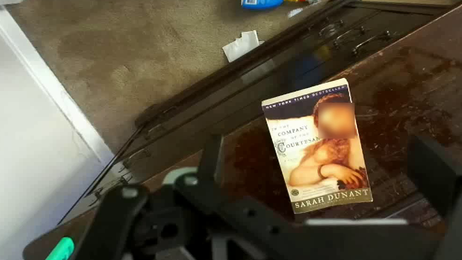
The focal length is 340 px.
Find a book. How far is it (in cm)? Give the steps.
Position in the image: (320, 186)
Edge pixels: (278, 161), (359, 139)
Span in the image = sqrt((359 - 278)^2 + (161 - 139)^2) = 84 px
Real span ≈ 13.8 cm
Depth = focal length * real span / span in the image = 340 * 13.8 / 84 = 55.9 cm
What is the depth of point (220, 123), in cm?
68.9
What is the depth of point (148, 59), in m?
1.314
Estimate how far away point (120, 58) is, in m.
1.312
